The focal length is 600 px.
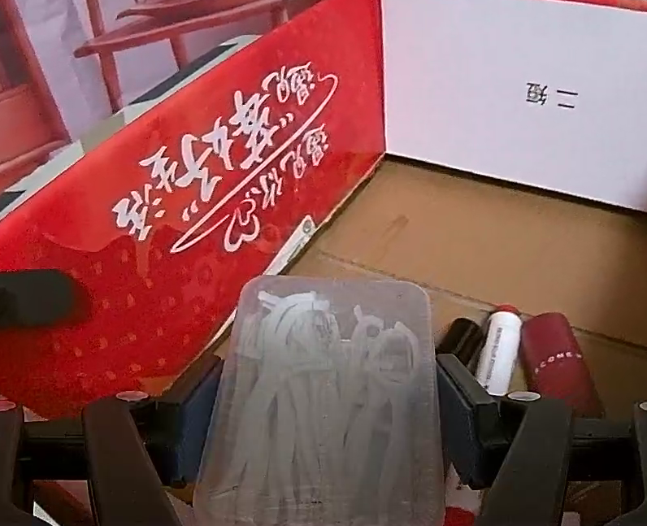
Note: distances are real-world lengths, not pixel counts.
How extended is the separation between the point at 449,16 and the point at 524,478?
0.997ft

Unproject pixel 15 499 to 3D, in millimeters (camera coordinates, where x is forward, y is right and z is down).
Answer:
(65, -38, 30)

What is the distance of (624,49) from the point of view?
273mm

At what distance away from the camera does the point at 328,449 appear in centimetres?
11.7

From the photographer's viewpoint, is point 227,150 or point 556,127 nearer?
point 227,150

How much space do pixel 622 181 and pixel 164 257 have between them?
24.4 cm

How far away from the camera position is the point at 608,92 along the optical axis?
290mm

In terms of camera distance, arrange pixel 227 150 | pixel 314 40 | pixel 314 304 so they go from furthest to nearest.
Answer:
pixel 314 40, pixel 227 150, pixel 314 304

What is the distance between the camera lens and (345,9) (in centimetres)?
32.1

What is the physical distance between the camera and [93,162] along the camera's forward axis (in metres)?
0.220

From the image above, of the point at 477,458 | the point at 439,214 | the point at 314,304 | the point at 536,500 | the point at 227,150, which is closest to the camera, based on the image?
the point at 536,500

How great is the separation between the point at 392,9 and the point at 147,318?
0.737 ft

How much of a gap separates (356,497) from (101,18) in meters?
1.003

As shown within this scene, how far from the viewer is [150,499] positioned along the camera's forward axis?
0.223ft

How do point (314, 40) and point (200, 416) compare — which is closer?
point (200, 416)

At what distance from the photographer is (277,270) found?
32.9cm

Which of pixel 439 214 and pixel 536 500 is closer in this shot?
pixel 536 500

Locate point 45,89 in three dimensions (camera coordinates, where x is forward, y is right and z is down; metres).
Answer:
(0.948, -0.482, -0.294)

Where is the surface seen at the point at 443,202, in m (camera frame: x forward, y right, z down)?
(0.362, 0.072, -0.036)

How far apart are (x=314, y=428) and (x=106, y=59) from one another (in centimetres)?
99.7

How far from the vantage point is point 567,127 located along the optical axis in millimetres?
315

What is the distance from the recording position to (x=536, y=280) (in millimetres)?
302
